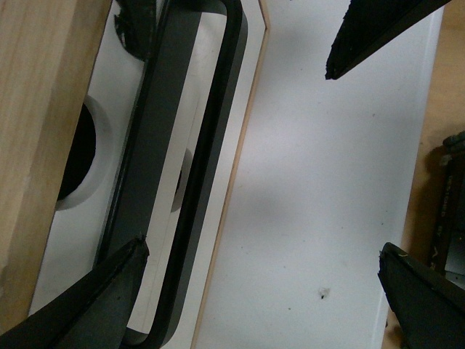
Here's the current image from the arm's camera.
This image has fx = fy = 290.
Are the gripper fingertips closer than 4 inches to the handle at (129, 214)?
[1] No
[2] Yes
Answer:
2
